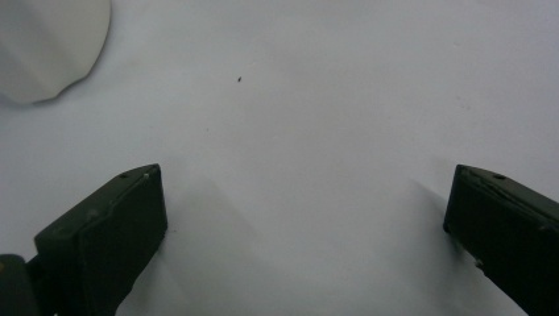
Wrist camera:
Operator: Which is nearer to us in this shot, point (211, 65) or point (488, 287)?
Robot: point (488, 287)
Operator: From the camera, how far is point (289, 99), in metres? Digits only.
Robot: 0.119
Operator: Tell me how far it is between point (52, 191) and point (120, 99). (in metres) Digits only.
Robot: 0.043
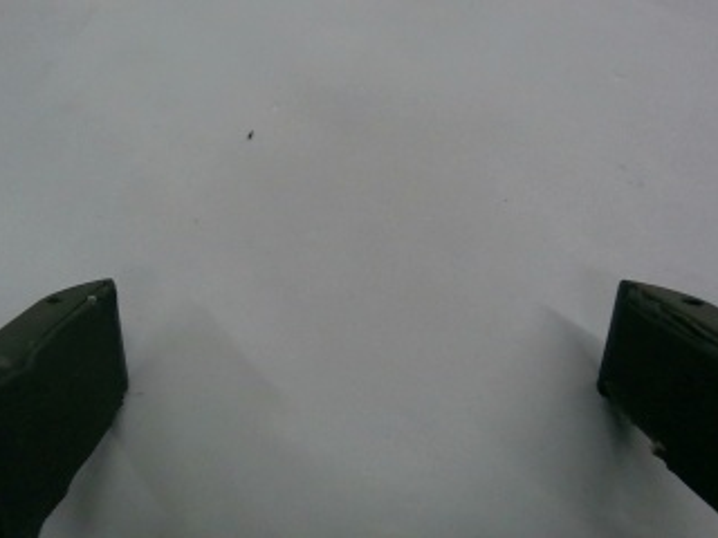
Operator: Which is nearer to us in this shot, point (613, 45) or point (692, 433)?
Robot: point (692, 433)
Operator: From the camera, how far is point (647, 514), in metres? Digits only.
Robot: 0.090
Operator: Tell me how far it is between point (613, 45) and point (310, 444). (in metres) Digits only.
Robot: 0.137
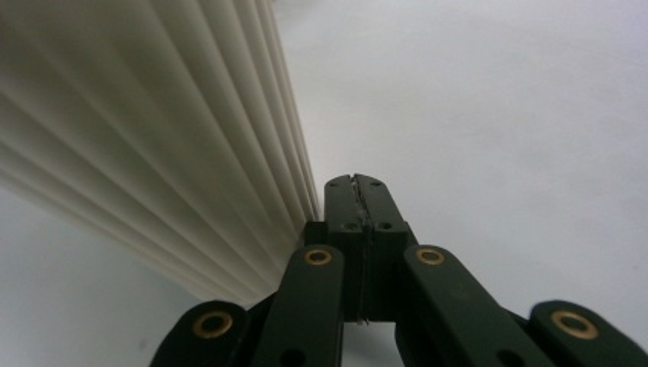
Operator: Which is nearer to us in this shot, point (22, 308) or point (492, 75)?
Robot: point (22, 308)
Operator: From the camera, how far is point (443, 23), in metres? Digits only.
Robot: 0.166
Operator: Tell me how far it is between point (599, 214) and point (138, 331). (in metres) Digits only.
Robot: 0.156
